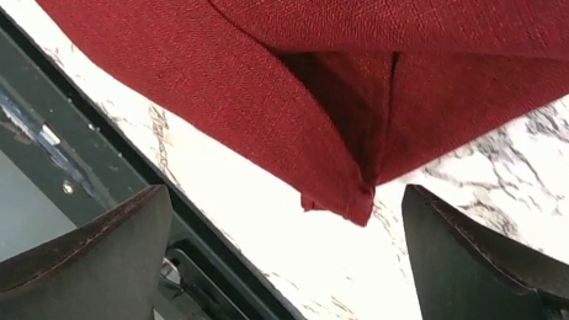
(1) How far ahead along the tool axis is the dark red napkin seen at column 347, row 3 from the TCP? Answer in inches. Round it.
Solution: Around 2 inches to go.
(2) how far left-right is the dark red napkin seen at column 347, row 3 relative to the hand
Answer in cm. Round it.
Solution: 2 centimeters to the right, roughly.
